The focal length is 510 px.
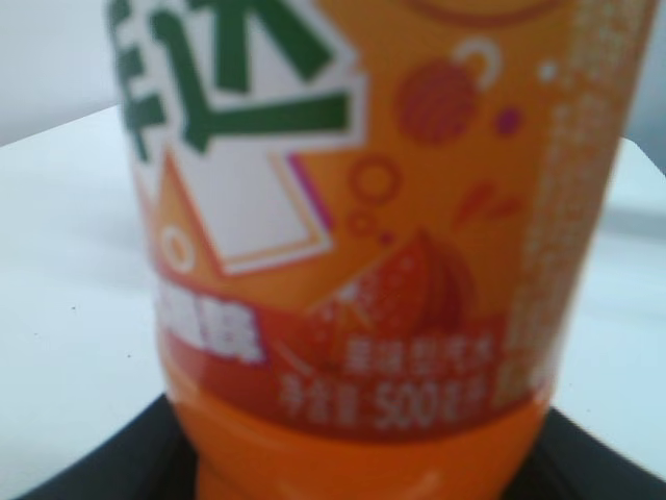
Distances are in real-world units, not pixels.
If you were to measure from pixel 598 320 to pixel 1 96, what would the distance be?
1.999 ft

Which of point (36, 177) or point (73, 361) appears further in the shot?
point (36, 177)

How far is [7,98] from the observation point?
55.9cm

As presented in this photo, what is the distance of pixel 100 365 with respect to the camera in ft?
0.978

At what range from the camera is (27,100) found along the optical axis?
575 mm

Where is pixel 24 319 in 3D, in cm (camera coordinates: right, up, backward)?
(-19.5, -5.4, -32.6)

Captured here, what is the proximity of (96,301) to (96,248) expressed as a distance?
6.4 centimetres

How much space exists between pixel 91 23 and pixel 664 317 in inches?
25.01

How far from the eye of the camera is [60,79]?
59.4cm

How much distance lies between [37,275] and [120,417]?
0.151m

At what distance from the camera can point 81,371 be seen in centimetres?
29.4

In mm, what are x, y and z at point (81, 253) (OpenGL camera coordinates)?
(-189, -15, -387)

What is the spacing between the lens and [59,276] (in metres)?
0.363

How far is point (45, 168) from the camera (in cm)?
49.9

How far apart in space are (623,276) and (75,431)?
381mm

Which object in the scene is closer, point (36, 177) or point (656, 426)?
point (656, 426)

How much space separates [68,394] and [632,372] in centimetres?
32.4

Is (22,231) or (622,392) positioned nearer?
(622,392)

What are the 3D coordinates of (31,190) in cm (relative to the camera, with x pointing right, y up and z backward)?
(-27.0, 3.8, -46.3)

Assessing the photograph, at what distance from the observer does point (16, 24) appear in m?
0.533

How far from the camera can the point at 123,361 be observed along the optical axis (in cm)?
30.1
